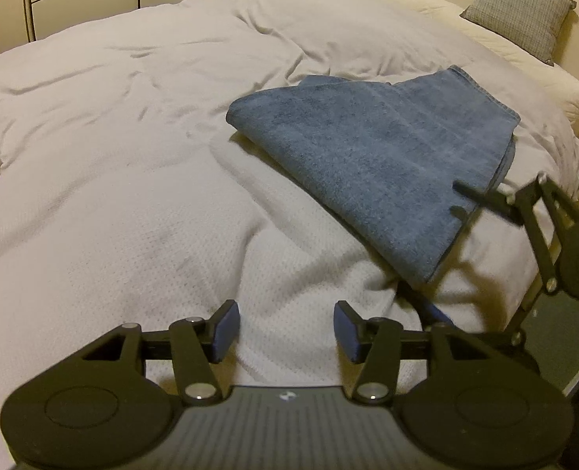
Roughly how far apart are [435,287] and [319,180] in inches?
4.55

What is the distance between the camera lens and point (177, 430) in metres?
0.048

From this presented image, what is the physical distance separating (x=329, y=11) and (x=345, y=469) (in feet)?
2.714

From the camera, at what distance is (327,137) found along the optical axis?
0.778 feet

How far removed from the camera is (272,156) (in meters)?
0.225

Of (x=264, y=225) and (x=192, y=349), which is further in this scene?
(x=264, y=225)

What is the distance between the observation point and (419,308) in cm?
18.0

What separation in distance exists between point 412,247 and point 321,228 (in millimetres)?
59

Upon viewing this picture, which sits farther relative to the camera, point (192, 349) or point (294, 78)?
point (294, 78)

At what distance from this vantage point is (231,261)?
16.9cm

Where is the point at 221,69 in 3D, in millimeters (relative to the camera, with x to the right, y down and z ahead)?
(-108, -265, 411)

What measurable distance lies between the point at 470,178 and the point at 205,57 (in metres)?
0.455

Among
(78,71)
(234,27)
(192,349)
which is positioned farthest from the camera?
(234,27)

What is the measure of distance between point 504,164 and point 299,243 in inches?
12.07

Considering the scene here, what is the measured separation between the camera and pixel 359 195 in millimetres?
196

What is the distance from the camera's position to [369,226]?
0.601 ft

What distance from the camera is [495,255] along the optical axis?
220 millimetres

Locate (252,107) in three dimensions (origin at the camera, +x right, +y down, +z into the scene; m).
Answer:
(-0.032, -0.110, 0.238)

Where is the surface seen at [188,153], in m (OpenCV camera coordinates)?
(-0.090, -0.073, 0.247)

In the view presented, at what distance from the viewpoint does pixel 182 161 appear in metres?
0.234

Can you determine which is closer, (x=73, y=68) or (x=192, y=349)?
(x=192, y=349)

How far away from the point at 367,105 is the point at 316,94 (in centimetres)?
5.8

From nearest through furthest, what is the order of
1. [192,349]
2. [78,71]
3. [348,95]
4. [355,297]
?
[192,349] < [355,297] < [348,95] < [78,71]
